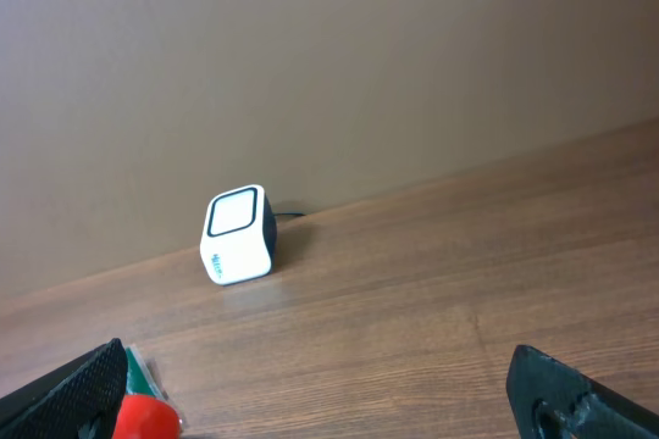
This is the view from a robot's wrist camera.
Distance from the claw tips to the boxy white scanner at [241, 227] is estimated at 17.0 in.
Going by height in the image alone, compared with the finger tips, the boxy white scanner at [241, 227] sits higher.
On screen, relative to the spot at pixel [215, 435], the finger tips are higher.
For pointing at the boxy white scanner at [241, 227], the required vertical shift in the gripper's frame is down.
